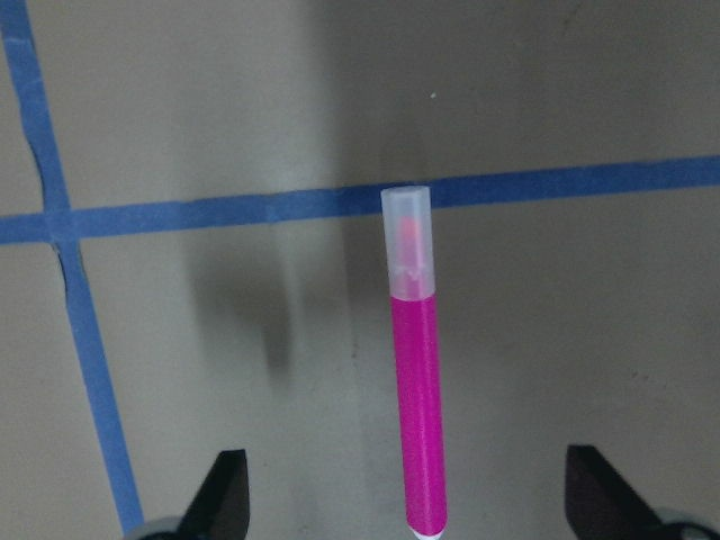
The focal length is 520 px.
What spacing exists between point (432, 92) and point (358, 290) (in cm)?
7.1

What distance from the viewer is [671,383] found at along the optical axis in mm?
195

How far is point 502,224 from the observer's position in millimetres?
179

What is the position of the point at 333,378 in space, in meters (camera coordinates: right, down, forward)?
(-0.011, 0.039, 0.193)

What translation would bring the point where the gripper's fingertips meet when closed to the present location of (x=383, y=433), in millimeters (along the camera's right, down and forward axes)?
(-5, 4, 39)

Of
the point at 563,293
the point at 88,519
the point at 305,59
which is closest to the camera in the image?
the point at 305,59

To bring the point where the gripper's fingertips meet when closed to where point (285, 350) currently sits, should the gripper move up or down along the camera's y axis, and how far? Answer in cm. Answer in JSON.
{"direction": "up", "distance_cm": 2.9}

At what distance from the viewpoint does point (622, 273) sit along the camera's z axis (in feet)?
0.602

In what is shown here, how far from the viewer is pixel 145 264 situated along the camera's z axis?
181 millimetres

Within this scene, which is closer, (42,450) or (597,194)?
(597,194)

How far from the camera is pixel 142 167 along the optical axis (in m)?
0.173

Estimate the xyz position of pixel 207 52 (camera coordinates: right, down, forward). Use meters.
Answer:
(-0.049, -0.069, 0.164)

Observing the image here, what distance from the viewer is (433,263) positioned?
182 mm

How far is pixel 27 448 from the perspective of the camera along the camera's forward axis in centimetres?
20.0

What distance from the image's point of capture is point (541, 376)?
0.635 feet

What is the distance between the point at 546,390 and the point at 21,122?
0.204m

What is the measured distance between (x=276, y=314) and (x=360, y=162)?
0.201ft

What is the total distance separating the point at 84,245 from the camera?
179mm

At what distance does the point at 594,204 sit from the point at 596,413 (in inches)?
3.15

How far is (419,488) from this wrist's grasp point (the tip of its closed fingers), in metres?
0.043

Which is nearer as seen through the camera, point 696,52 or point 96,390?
point 696,52

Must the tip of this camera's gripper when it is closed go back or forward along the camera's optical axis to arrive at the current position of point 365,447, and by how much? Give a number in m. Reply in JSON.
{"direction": "forward", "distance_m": 0.041}

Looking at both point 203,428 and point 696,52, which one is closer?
point 696,52

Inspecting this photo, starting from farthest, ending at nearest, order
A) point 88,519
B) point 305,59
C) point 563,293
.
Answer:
point 88,519
point 563,293
point 305,59

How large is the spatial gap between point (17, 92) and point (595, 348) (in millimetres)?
215

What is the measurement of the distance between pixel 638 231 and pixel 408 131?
0.283 feet

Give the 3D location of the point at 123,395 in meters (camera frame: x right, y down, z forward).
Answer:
(-0.089, 0.046, 0.194)
